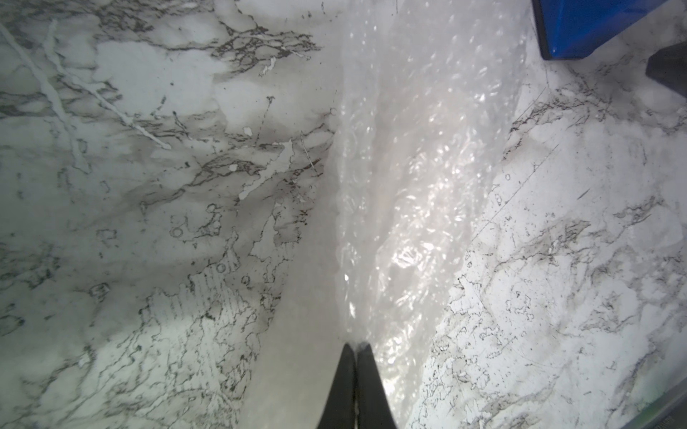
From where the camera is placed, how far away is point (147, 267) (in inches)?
5.21

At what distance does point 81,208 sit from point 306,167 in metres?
0.119

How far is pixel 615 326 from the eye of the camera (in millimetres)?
254

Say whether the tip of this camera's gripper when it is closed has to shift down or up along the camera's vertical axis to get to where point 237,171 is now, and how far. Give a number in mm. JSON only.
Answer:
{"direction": "up", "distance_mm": 77}

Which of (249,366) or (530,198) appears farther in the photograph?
(530,198)

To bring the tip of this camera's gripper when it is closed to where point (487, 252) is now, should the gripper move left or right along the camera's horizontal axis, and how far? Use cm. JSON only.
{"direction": "right", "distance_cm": 11.6}

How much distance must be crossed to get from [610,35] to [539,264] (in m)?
0.199

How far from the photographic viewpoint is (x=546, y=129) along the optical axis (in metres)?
0.226

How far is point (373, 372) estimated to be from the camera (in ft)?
0.251

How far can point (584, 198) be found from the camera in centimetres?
24.2

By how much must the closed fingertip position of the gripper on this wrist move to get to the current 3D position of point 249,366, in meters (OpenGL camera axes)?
(-0.062, -0.035, -0.052)

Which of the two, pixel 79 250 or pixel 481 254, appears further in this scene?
pixel 481 254

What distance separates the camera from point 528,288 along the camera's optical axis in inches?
8.54

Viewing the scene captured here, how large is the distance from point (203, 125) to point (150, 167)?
3.6cm

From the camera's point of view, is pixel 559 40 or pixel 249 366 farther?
pixel 559 40

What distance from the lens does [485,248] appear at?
0.667 ft

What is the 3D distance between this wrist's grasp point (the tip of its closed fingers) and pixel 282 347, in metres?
0.076

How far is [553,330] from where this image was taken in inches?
8.89

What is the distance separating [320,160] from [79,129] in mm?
126

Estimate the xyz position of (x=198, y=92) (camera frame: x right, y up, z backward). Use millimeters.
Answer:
(-89, 69, -141)

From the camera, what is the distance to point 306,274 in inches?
6.19

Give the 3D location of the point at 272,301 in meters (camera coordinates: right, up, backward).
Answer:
(-0.049, -0.049, -0.152)

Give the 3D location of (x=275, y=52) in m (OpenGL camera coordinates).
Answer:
(-0.048, 0.099, -0.154)

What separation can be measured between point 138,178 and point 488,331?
26.7cm

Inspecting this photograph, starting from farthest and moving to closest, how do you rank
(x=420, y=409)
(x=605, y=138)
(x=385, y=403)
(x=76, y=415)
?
1. (x=605, y=138)
2. (x=420, y=409)
3. (x=76, y=415)
4. (x=385, y=403)

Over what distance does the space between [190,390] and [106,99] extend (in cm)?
15.7

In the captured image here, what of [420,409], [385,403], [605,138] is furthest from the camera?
[605,138]
